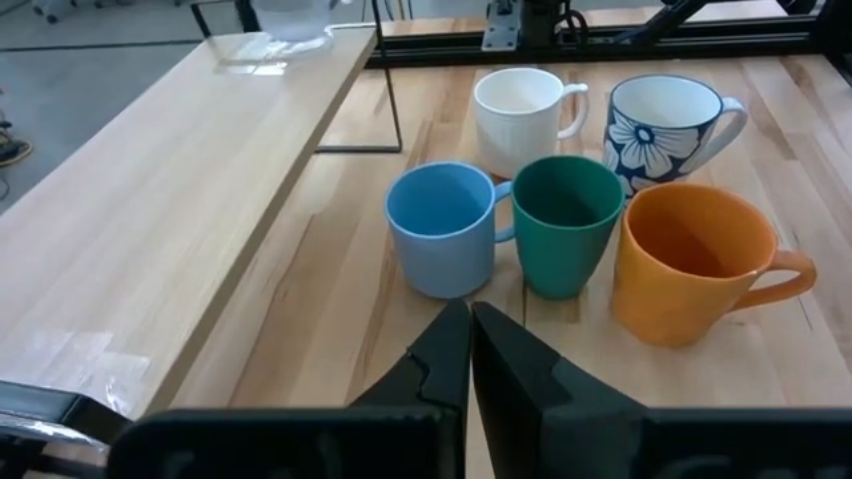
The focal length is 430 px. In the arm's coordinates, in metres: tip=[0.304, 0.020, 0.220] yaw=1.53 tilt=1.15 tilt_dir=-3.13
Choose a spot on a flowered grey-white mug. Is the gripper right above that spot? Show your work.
Flowered grey-white mug: at (667, 108)
Spot straight below the gripper: below the picture
Offset right in the picture ~ 0.196 m
Offset up in the picture ~ 0.304 m
Picture right, in the arm's axes = (cos(yaw), sin(yaw)) = (cos(1.53), sin(1.53)) = (0.041, 0.999)
Picture up, in the arm's axes = (-sin(yaw), cos(yaw)) = (-0.999, 0.041)
Move = offset right * picture right + offset up * picture up = 0.196 * (0.041, 0.999) + 0.304 * (-0.999, 0.041) = (-0.296, 0.208) m
New position = tip + move = (0.304, 0.020) + (-0.296, 0.208) = (0.008, 0.228) m
Length of the move = sqrt((-0.296)**2 + 0.208**2) = 0.362 m
Lined up (within 0.02 m)? 0.362 >= 0.02, so no
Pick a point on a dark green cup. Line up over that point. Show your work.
Dark green cup: at (566, 188)
Spot straight below the gripper: below the picture
Offset right in the picture ~ 0.087 m
Offset up in the picture ~ 0.221 m
Picture right, in the arm's axes = (cos(yaw), sin(yaw)) = (cos(1.53), sin(1.53)) = (0.041, 0.999)
Picture up, in the arm's axes = (-sin(yaw), cos(yaw)) = (-0.999, 0.041)
Move = offset right * picture right + offset up * picture up = 0.087 * (0.041, 0.999) + 0.221 * (-0.999, 0.041) = (-0.217, 0.096) m
New position = tip + move = (0.304, 0.020) + (-0.217, 0.096) = (0.087, 0.116) m
Length of the move = sqrt((-0.217)**2 + 0.096**2) = 0.237 m
Lined up before the move (within 0.02 m)? 0.237 >= 0.02, so no
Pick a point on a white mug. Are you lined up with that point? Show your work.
White mug: at (519, 95)
Spot straight below the gripper: below the picture
Offset right in the picture ~ 0.078 m
Offset up in the picture ~ 0.414 m
Picture right, in the arm's axes = (cos(yaw), sin(yaw)) = (cos(1.53), sin(1.53)) = (0.041, 0.999)
Picture up, in the arm's axes = (-sin(yaw), cos(yaw)) = (-0.999, 0.041)
Move = offset right * picture right + offset up * picture up = 0.078 * (0.041, 0.999) + 0.414 * (-0.999, 0.041) = (-0.410, 0.095) m
New position = tip + move = (0.304, 0.020) + (-0.410, 0.095) = (-0.106, 0.115) m
Length of the move = sqrt((-0.410)**2 + 0.095**2) = 0.421 m
Lined up (within 0.02 m)? 0.421 >= 0.02, so no
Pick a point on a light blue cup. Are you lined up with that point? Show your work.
Light blue cup: at (442, 198)
Spot straight below the gripper: below the picture
Offset right in the picture ~ -0.016 m
Offset up in the picture ~ 0.240 m
Picture right, in the arm's axes = (cos(yaw), sin(yaw)) = (cos(1.53), sin(1.53)) = (0.041, 0.999)
Picture up, in the arm's axes = (-sin(yaw), cos(yaw)) = (-0.999, 0.041)
Move = offset right * picture right + offset up * picture up = -0.016 * (0.041, 0.999) + 0.240 * (-0.999, 0.041) = (-0.240, -0.006) m
New position = tip + move = (0.304, 0.020) + (-0.240, -0.006) = (0.064, 0.014) m
Length of the move = sqrt((-0.240)**2 + (-0.006)**2) = 0.240 m
Lined up (within 0.02 m)? 0.240 >= 0.02, so no
